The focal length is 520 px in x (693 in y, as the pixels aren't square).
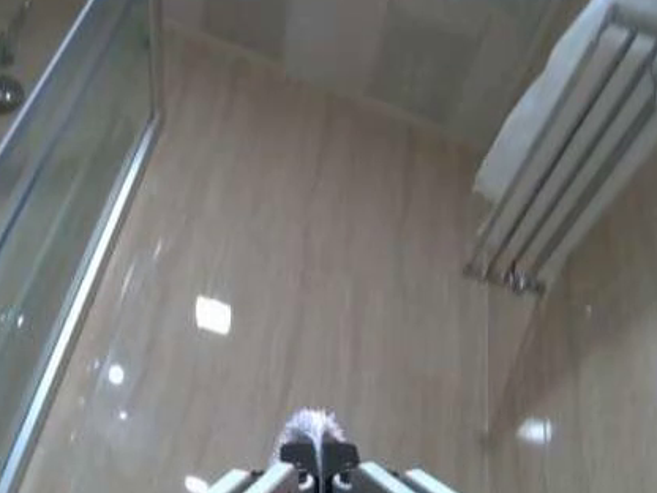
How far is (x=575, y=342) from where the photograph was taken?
110.2 centimetres

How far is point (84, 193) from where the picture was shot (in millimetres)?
1177

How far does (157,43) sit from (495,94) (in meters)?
1.087

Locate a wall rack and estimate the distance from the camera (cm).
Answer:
(586, 122), 98.6 cm

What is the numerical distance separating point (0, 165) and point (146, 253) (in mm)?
547

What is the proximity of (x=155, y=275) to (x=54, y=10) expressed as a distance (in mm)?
856

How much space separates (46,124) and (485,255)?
96.0cm

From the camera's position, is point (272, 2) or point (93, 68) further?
point (272, 2)

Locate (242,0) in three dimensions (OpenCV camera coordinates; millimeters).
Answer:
(-288, -604, 1711)

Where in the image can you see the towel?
[313,433]

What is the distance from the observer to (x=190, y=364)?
1.248m

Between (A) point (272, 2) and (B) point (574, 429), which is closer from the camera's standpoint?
(B) point (574, 429)

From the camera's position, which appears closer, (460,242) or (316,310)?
(316,310)

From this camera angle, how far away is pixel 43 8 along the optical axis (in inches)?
65.34

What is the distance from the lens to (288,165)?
163.9 cm

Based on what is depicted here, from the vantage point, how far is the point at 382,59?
5.782 ft

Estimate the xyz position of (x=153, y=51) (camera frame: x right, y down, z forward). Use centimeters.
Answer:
(-49.2, -40.9, 143.2)

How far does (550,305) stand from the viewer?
4.049 feet

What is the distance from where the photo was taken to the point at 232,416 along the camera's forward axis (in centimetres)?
121.5
